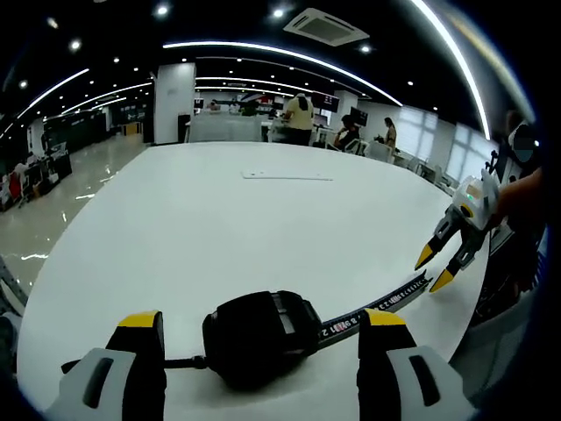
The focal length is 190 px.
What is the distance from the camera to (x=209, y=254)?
24.6 cm

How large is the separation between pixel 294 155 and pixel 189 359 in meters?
0.822

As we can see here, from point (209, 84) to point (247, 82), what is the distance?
1.407 metres

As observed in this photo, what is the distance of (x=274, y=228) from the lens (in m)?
0.316

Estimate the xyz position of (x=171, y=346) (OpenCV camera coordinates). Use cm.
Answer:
(-9.8, 12.0, 13.2)

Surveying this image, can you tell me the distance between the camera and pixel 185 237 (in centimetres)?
26.7

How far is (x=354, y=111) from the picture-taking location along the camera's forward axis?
13.415 feet

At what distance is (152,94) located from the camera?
3833 millimetres

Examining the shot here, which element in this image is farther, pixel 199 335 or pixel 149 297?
pixel 149 297

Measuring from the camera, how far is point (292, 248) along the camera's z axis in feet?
0.911

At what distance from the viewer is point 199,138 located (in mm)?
1038

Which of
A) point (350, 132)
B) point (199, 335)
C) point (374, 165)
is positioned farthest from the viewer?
point (350, 132)

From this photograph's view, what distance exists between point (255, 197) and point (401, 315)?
35.3 cm

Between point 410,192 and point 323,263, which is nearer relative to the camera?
point 323,263

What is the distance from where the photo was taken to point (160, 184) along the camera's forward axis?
0.416m

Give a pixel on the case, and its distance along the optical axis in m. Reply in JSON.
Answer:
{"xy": [261, 337], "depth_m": 0.088}

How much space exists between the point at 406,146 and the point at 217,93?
677.0 cm

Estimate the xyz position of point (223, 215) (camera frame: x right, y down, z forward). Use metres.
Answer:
(-0.087, -0.013, 0.332)
